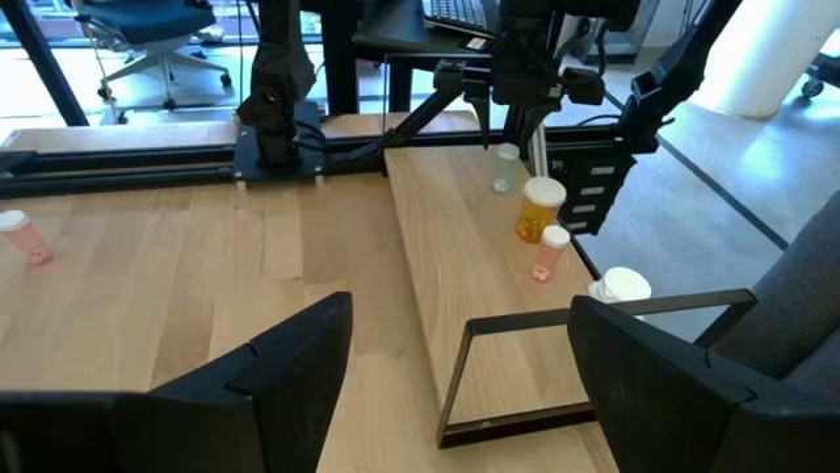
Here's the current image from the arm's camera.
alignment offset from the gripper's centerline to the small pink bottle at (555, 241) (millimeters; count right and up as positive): [119, -87]
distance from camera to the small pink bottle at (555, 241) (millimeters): 418
